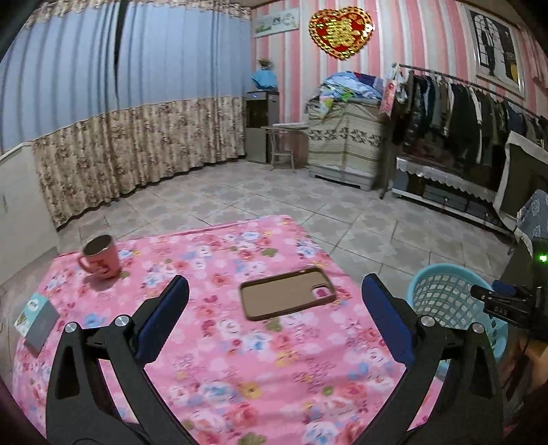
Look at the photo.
So how far away from us is the point at (295, 142) in this picture? Use a full sentence.
=> Relative to the camera, the point at (295, 142) sits at a depth of 8.6 ft.
So how far away from us is the point at (298, 275) in this picture? Use a full sentence.
=> Relative to the camera, the point at (298, 275) sits at a depth of 1.2 ft.
So how far away from us is the point at (344, 332) in this picture? Use a full sentence.
=> Relative to the camera, the point at (344, 332) sits at a depth of 0.8 ft.
So how far away from us is the point at (328, 96) in this picture? Use a full sentence.
=> Relative to the camera, the point at (328, 96) sits at a depth of 5.9 ft.
